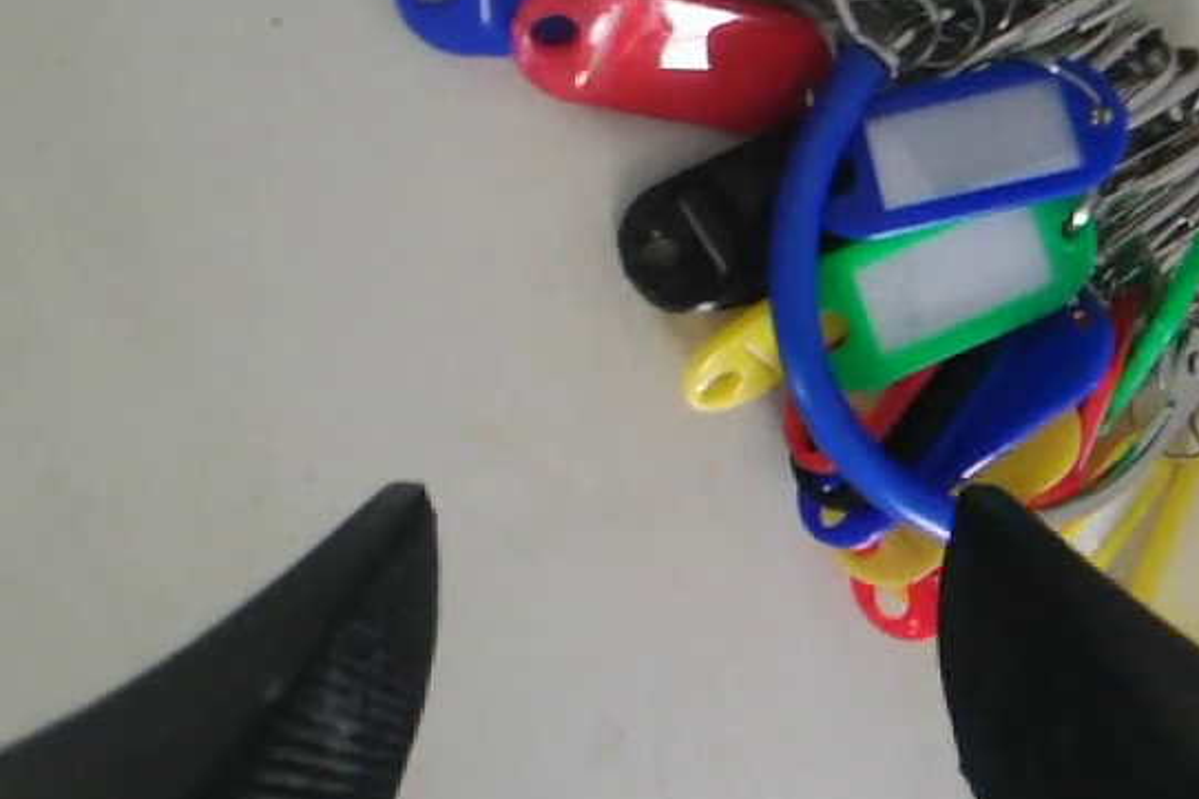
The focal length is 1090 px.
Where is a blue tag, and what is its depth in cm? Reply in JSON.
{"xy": [1020, 131], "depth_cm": 15.9}
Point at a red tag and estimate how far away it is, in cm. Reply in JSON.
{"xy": [611, 40], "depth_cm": 15.3}
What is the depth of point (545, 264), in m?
0.168
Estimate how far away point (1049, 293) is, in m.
0.165
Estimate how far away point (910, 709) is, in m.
0.206
